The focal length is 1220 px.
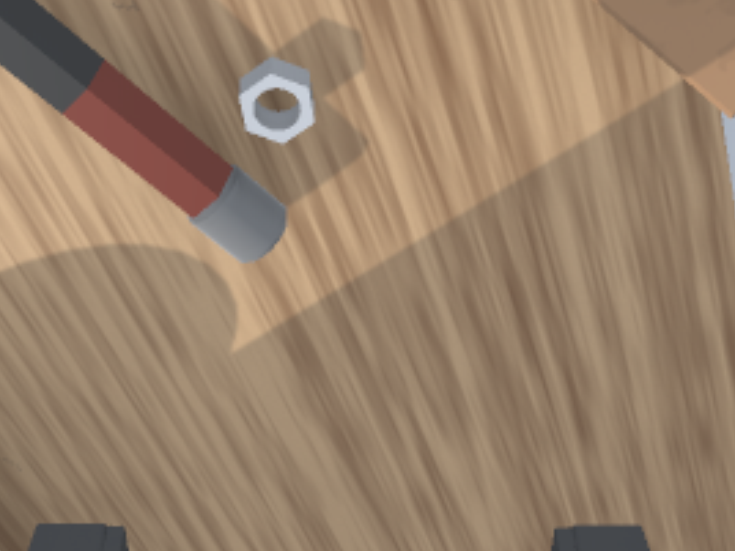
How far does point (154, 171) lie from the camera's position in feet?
0.558

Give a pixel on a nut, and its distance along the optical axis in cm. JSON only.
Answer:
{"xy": [267, 119], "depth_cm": 17.4}

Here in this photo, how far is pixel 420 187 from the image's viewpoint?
7.29 inches

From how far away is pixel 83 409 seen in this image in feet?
0.693

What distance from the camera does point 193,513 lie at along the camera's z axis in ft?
0.751

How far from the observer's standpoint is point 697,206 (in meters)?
0.189

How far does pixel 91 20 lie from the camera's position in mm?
167
